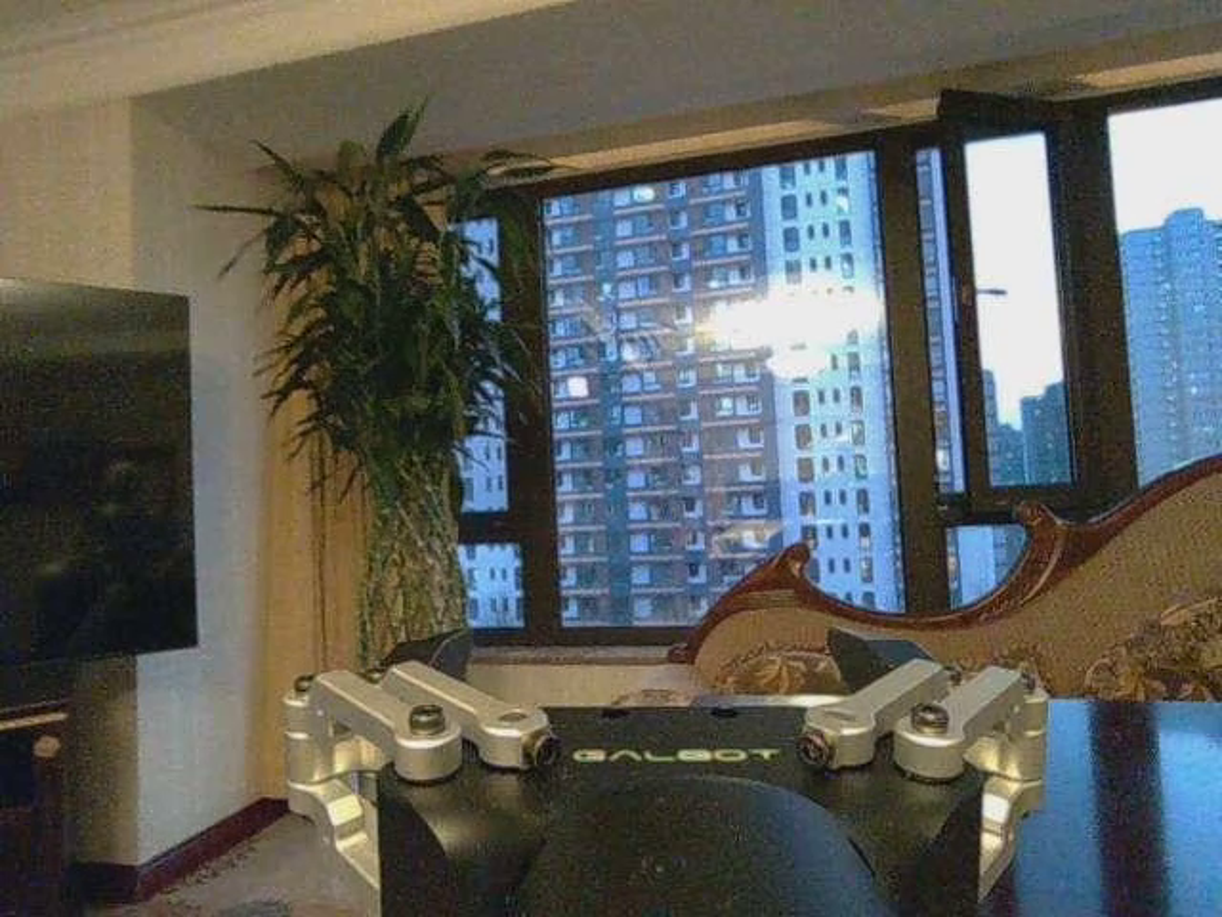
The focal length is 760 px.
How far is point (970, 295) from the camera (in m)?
2.15
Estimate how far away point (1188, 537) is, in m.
1.54
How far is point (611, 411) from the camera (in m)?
2.44
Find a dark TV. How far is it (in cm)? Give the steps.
Location: (96, 480)
Endpoints: (98, 289), (98, 656)
Size in the image = 656 - 289 = 367 px
Physical size ≈ 77.5 cm
Depth = focal length · physical size / size in the image = 760 · 77.5 / 367 = 160.5 cm
